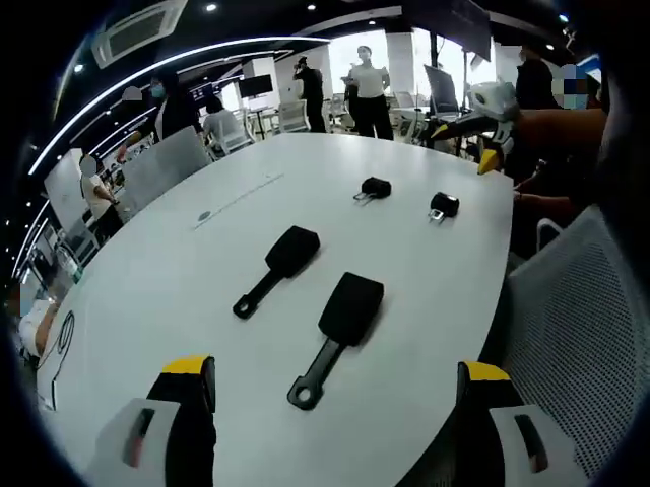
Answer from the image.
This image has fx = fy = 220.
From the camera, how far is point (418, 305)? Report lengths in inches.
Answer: 9.5
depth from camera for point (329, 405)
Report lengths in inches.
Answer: 6.9
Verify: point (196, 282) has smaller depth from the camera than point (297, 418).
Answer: no
